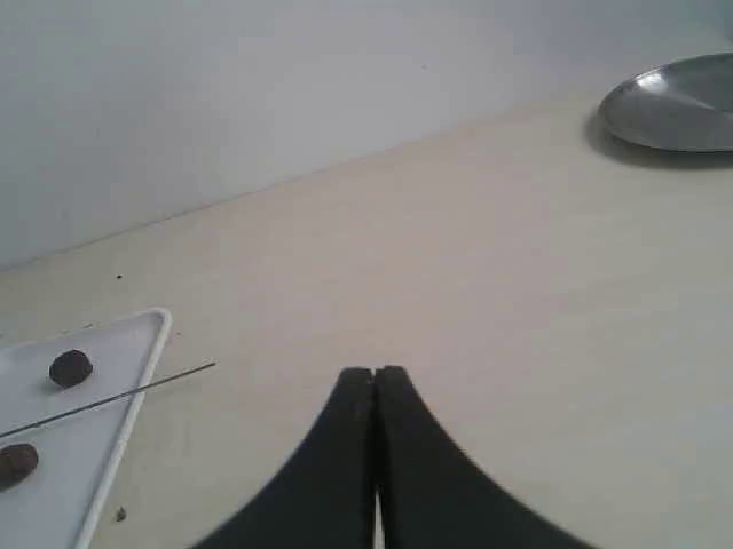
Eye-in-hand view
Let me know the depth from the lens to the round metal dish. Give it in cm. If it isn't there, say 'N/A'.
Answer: 54.3
